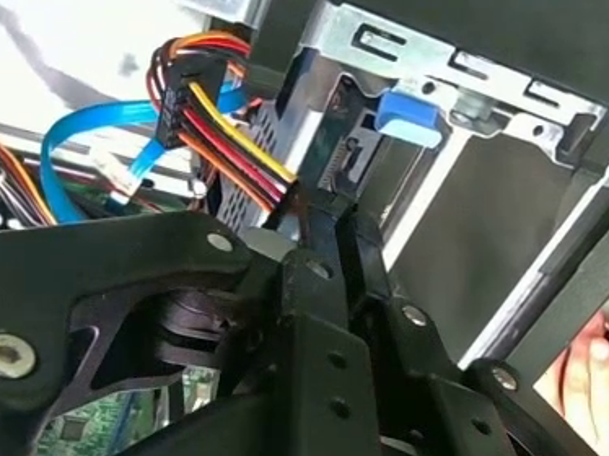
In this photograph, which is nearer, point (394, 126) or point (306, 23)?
point (306, 23)

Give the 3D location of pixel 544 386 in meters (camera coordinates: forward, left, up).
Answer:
(0.479, -0.179, -0.118)

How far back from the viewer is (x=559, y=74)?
0.505ft

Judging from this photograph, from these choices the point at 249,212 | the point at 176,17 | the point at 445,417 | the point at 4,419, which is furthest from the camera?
the point at 176,17

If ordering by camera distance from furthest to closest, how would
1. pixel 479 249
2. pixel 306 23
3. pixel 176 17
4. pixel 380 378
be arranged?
pixel 176 17 → pixel 479 249 → pixel 306 23 → pixel 380 378

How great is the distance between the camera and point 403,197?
0.19 metres

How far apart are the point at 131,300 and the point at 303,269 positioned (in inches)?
1.46

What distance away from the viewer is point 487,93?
0.525ft

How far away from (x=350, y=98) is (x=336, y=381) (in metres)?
0.10

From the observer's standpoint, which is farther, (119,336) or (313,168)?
(313,168)

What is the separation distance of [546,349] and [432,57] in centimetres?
10.9

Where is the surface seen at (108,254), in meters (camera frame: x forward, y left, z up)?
(0.096, 0.029, -0.004)

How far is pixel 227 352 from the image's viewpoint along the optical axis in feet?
0.38

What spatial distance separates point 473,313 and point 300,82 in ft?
0.35

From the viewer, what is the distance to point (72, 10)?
0.960ft

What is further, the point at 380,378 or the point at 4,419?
the point at 380,378

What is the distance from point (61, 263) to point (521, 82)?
0.12 metres

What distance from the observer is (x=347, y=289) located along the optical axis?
13.9 centimetres

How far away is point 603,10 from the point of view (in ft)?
0.48

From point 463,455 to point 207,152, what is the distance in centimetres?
10.3

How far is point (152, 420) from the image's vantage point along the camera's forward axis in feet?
1.15

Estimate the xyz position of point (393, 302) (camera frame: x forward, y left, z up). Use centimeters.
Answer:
(13.3, -1.8, -1.5)

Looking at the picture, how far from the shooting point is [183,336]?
113 millimetres
